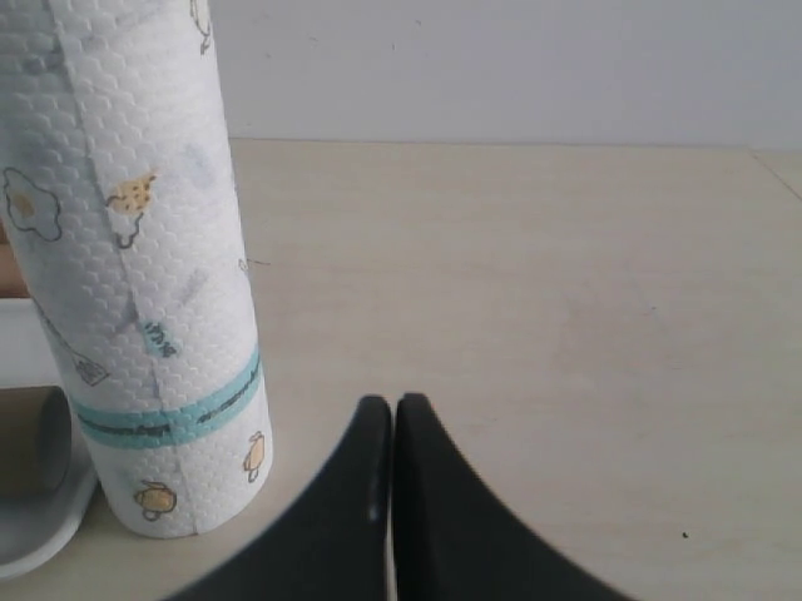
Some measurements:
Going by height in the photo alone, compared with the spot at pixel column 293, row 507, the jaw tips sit higher.
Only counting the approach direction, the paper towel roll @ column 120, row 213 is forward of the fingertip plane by 9.5 cm.
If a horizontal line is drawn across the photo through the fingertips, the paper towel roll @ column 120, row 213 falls above it.
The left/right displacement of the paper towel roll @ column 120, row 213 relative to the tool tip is 8.8 cm to the left.
